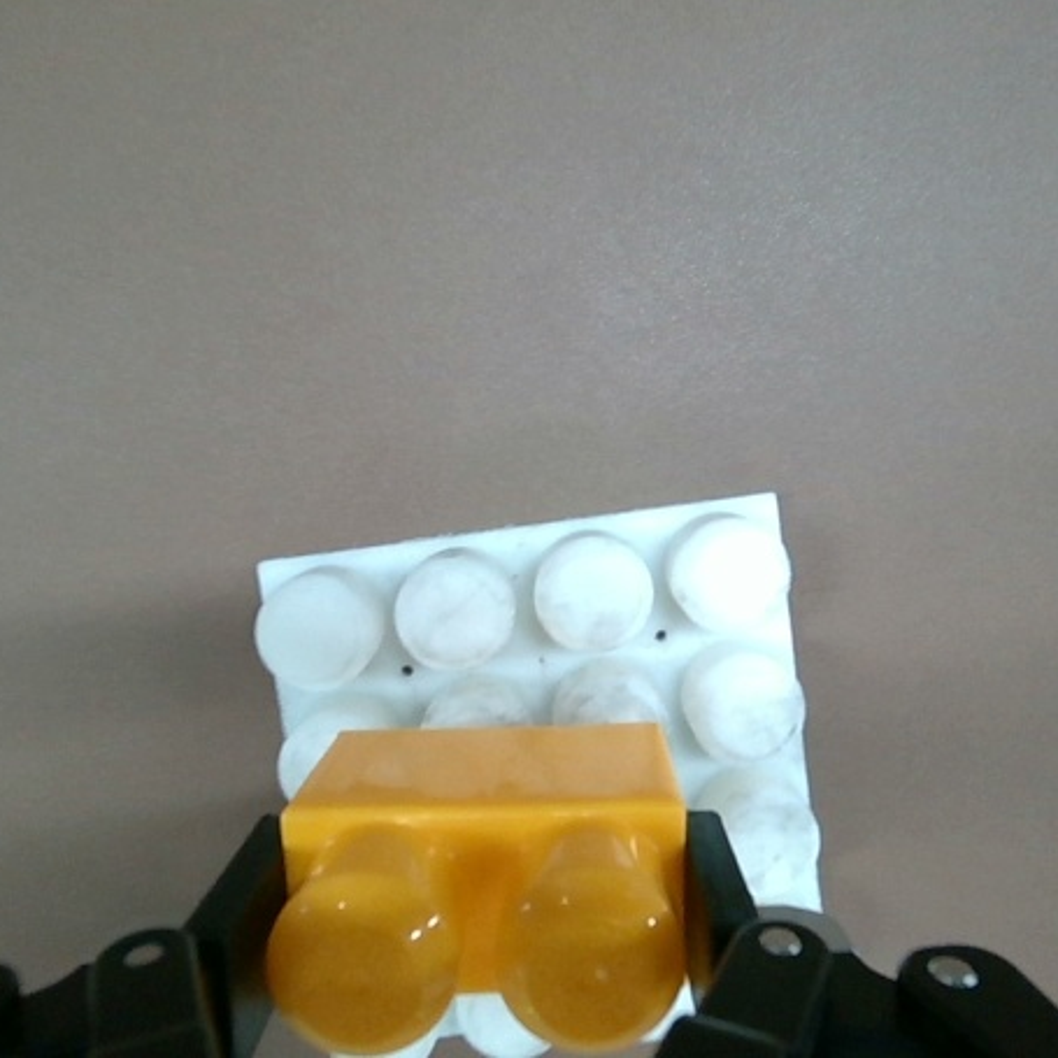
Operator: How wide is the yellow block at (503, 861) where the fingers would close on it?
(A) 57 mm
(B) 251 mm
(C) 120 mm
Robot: (A)
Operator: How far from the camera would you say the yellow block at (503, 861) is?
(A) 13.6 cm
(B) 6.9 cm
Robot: (A)
